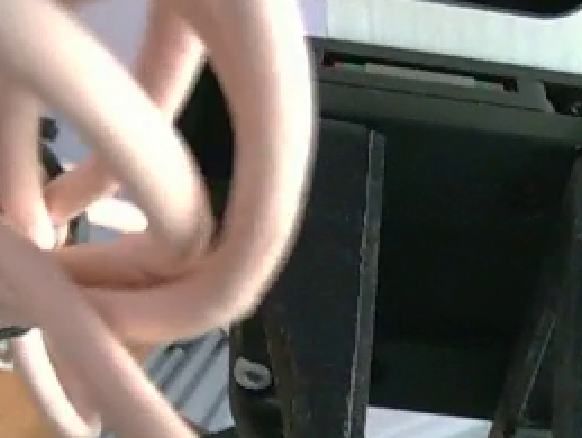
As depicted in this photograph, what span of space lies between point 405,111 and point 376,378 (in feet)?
0.201

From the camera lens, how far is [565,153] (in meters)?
0.139

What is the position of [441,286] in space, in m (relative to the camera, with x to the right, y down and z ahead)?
(0.028, 0.013, 0.162)

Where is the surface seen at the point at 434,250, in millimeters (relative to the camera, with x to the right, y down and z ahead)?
(26, 6, 156)

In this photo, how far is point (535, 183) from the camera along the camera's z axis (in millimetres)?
144

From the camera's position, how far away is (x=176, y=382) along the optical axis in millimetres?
769

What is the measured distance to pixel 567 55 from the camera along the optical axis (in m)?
0.156

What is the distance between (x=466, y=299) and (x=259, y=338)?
3.9 cm

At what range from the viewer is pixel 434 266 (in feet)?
0.519

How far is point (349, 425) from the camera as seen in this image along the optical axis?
0.111 metres

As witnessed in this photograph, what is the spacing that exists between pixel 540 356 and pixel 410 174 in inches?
1.55

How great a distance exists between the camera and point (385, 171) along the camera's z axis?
0.478 ft

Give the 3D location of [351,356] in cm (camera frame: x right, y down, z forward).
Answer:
(0.8, 1.8, 11.7)

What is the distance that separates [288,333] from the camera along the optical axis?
0.118 meters

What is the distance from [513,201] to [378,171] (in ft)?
0.091

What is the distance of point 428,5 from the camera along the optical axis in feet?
0.503
